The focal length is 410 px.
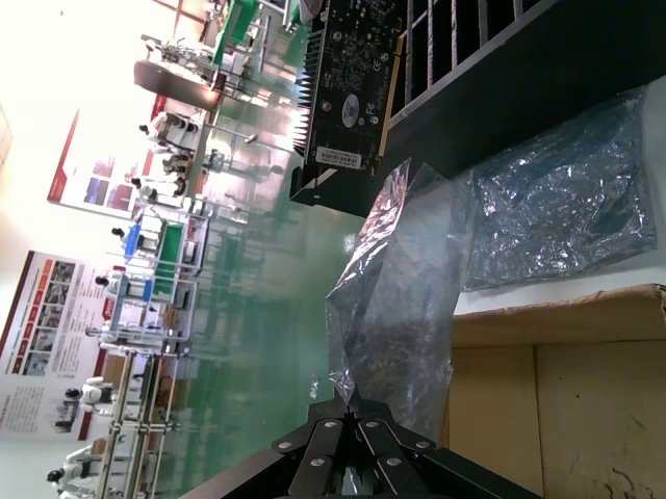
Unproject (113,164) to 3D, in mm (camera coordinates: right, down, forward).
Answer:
(-3826, -1465, 7176)

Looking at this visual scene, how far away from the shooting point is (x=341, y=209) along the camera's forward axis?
690mm

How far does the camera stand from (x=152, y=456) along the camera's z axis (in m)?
6.069

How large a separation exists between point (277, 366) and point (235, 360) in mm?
1207

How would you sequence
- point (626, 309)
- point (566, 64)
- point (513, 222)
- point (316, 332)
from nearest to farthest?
point (626, 309), point (566, 64), point (513, 222), point (316, 332)

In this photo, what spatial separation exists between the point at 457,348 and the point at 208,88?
25.354 ft

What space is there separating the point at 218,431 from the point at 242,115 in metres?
4.548

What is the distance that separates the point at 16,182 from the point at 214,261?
11.722ft

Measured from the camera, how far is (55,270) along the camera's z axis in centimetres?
660.4

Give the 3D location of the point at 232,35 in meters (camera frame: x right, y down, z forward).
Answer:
(-1.362, -2.955, 5.655)

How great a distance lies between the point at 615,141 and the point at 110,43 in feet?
28.663

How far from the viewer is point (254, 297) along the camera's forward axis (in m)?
4.198

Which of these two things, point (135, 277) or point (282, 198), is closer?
point (282, 198)

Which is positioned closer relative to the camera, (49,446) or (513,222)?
(513,222)

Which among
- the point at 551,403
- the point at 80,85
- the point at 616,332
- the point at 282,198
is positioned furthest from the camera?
the point at 80,85

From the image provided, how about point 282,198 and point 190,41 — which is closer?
point 282,198

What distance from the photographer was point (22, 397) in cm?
620.1

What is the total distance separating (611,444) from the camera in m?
0.336

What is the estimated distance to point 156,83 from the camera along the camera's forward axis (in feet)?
23.758

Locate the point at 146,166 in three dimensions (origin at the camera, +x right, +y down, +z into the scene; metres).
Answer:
(-3.335, -1.463, 7.368)

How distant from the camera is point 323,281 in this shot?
9.393ft

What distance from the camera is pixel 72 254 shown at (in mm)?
6760

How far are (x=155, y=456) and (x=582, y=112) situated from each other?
23.476 feet
